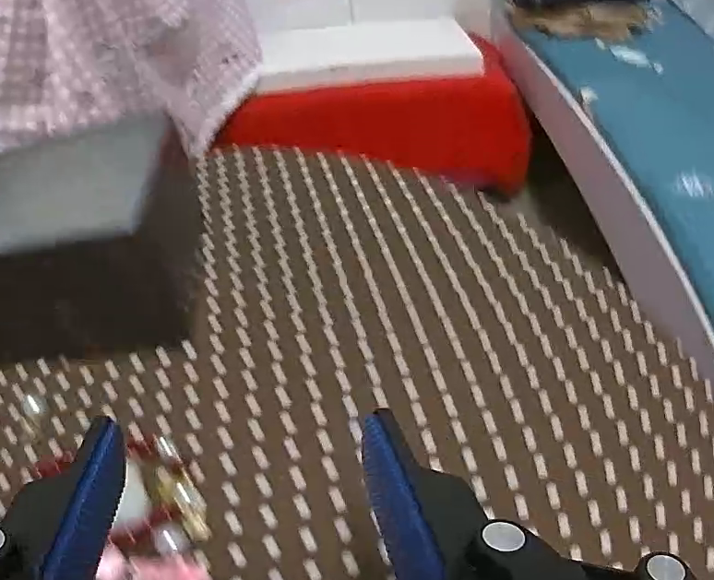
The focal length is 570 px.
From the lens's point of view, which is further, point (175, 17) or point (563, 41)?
point (563, 41)

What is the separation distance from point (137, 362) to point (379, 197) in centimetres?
15.1

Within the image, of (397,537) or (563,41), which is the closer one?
(397,537)

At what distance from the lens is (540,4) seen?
1.120 m

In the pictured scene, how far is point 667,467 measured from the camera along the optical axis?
0.592ft

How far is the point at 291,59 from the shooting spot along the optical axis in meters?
1.237

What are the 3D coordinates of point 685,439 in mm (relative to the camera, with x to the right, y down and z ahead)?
(129, 55, 187)

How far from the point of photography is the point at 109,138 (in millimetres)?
241

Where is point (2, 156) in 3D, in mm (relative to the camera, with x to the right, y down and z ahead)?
(-180, -71, 248)

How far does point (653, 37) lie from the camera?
3.788 feet

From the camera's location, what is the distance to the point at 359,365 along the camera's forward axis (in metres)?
0.225

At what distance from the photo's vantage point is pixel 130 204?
0.198 metres

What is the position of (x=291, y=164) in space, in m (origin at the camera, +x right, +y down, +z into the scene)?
(-0.037, -0.074, 0.332)

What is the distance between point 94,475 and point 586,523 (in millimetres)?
155

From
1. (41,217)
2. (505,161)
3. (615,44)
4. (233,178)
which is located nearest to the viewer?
(41,217)

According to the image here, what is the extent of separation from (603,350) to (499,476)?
0.241 feet

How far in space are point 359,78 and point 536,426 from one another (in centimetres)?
113.7

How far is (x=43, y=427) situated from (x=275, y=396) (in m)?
0.100

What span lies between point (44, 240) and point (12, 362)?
84mm

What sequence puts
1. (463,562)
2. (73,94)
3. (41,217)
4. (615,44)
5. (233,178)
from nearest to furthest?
(463,562) < (41,217) < (233,178) < (73,94) < (615,44)

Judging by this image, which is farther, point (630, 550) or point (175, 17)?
point (175, 17)

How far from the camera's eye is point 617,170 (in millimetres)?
850

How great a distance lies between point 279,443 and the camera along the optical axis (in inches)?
7.91
